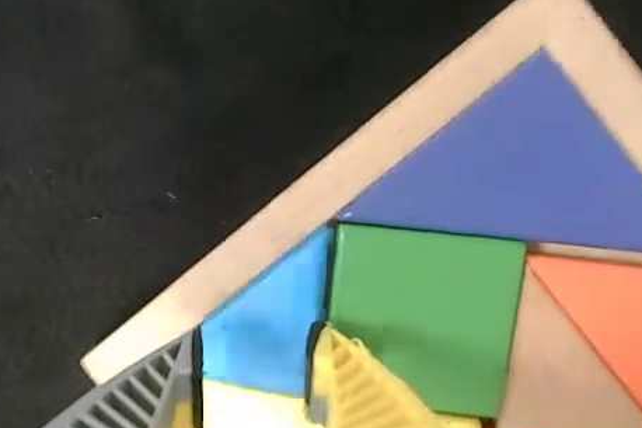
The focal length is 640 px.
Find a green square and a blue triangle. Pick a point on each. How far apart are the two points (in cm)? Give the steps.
Green square: at (431, 299), depth ~ 12.6 cm
Blue triangle: at (526, 166), depth ~ 12.1 cm
Offset across the image ~ 3.0 cm
Depth offset = 12.6 - 12.1 = 0.5 cm
Distance = sqrt(offset across the image**2 + depth offset**2) = sqrt(3.0**2 + 0.5**2) = 3.0 cm
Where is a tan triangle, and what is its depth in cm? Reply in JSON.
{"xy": [564, 397], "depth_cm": 12.5}
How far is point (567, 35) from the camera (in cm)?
11.7
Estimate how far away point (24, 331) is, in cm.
14.8
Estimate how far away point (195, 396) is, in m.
0.116
